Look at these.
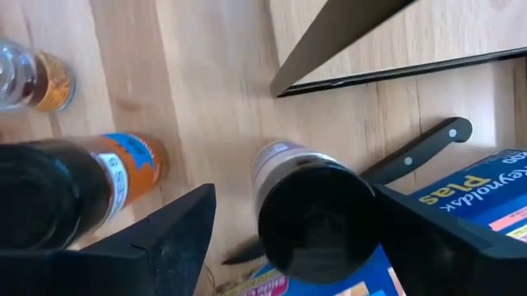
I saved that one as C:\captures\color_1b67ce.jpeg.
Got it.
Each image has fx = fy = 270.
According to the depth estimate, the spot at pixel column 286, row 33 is 15.0 cm from the camera.
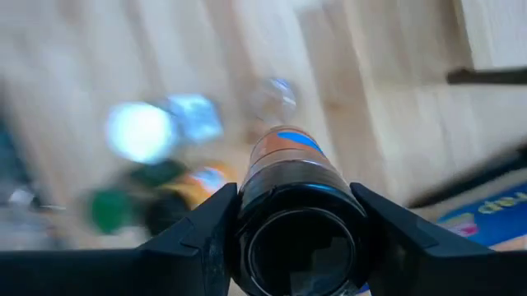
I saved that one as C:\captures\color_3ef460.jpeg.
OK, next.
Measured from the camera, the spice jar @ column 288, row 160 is 9.2 cm away.
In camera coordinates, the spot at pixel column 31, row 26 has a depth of 32.1 cm.
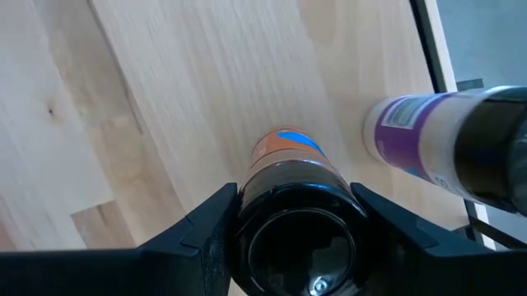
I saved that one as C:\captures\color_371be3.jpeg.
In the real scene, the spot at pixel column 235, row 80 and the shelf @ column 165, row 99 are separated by 4.9 cm, point to point.
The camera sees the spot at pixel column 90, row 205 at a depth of 23.5 cm.
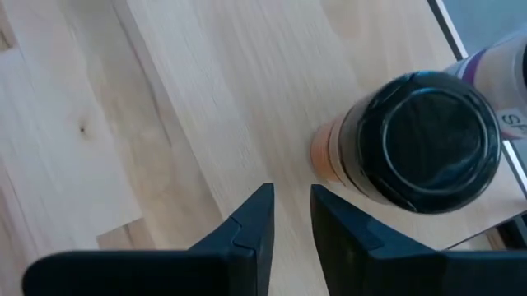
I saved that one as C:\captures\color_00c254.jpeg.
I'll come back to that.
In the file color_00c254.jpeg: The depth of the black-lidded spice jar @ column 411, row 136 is 7.9 cm.
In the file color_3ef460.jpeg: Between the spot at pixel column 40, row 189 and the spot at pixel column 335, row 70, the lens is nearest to the spot at pixel column 335, row 70.
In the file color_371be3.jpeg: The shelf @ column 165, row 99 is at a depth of 18.1 cm.
